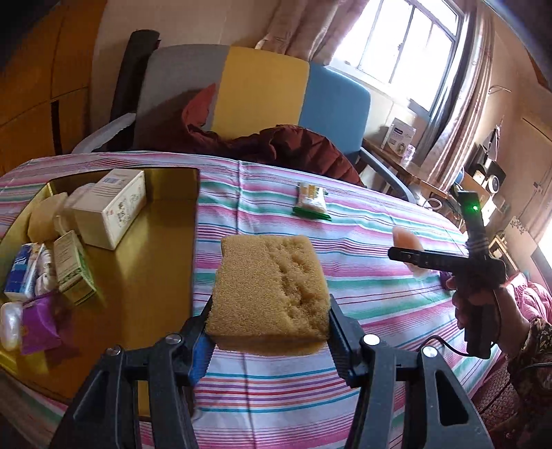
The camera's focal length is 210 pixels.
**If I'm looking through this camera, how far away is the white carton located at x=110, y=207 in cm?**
Close to 16.8 centimeters.

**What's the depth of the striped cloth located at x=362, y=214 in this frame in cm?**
40.6 centimeters or so.

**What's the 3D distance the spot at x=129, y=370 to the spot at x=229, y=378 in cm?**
roughly 10.4 centimeters

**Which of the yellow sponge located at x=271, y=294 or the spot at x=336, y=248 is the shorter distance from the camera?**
The yellow sponge located at x=271, y=294 sits closer.

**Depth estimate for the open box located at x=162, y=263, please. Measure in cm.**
It's 20.3 centimeters away.

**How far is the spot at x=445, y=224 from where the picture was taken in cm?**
Depth: 59.6 centimeters.

